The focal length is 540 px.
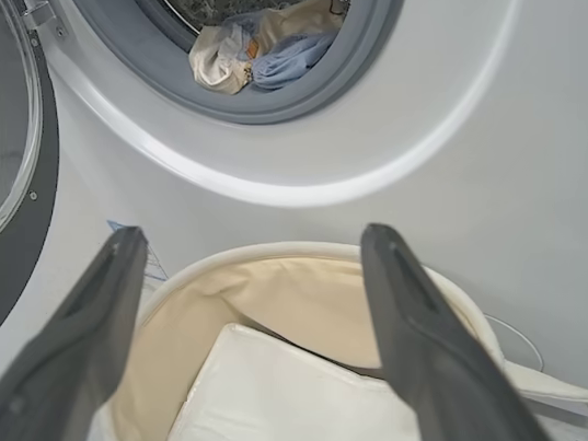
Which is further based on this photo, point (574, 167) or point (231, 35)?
point (231, 35)

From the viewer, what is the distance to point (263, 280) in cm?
52.4

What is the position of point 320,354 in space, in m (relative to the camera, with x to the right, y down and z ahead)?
(0.024, 0.130, 0.552)

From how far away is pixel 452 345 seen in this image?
0.080m

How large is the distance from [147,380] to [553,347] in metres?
0.338

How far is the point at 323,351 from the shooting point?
0.545 m

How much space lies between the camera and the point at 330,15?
0.624m

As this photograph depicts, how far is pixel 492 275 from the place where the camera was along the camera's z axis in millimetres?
443

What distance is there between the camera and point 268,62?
486 millimetres

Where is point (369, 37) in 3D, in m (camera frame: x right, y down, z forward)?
(0.052, -0.125, 0.365)

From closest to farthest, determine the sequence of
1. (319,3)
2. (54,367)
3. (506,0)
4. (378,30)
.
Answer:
1. (54,367)
2. (506,0)
3. (378,30)
4. (319,3)

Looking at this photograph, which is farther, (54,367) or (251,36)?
(251,36)

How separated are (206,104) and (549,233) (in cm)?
30.6

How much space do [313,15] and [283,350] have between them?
1.199 feet

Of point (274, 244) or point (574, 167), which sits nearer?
point (574, 167)

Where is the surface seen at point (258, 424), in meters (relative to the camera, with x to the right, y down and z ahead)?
(-0.033, 0.181, 0.504)

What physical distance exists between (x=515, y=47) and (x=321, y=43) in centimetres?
20.5

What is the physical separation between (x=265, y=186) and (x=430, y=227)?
0.553 ft

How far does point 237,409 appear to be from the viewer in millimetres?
509

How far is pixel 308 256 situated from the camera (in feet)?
1.668

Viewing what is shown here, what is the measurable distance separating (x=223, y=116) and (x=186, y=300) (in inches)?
6.95

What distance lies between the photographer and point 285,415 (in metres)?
0.512

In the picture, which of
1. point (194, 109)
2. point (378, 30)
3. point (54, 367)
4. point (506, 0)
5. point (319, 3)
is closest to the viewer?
point (54, 367)
